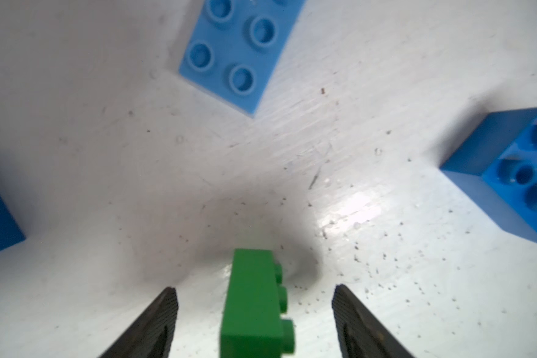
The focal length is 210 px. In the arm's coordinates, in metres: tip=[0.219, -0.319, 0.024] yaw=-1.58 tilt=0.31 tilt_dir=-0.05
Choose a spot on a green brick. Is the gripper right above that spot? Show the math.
Green brick: at (256, 334)
Where the gripper would land: (252, 276)
Offset right in the picture ≈ 0.001 m
Offset up in the picture ≈ 0.013 m (measured in the arm's xy plane; from this camera angle, the point appears below the landing spot)
Picture right, in the arm's axes = (cos(yaw), sin(yaw)) = (cos(-1.58), sin(-1.58)) = (-0.009, -1.000)
Picture up, in the arm's axes = (-sin(yaw), cos(yaw)) = (1.000, -0.009)
Move = offset right × picture right + offset up × picture up = 0.001 × (-0.009, -1.000) + 0.013 × (1.000, -0.009) = (0.013, -0.001) m
New position = tip + move = (0.219, -0.319) + (0.013, -0.001) = (0.232, -0.320) m
Length of the move = √(0.013² + (-0.001)²) = 0.013 m
Lined up (within 0.02 m)? 0.013 < 0.02, so yes
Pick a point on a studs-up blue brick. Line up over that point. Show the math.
Studs-up blue brick: at (242, 29)
Where the gripper would land: (252, 276)
Offset right in the picture ≈ -0.003 m
Offset up in the picture ≈ 0.103 m
Picture right, in the arm's axes = (cos(yaw), sin(yaw)) = (cos(-1.58), sin(-1.58)) = (-0.009, -1.000)
Picture up, in the arm's axes = (-sin(yaw), cos(yaw)) = (1.000, -0.009)
Move = offset right × picture right + offset up × picture up = -0.003 × (-0.009, -1.000) + 0.103 × (1.000, -0.009) = (0.103, 0.002) m
New position = tip + move = (0.219, -0.319) + (0.103, 0.002) = (0.322, -0.317) m
Length of the move = √(0.103² + 0.002²) = 0.103 m
Lined up to begin with (within 0.02 m)? 0.103 ≥ 0.02, so no
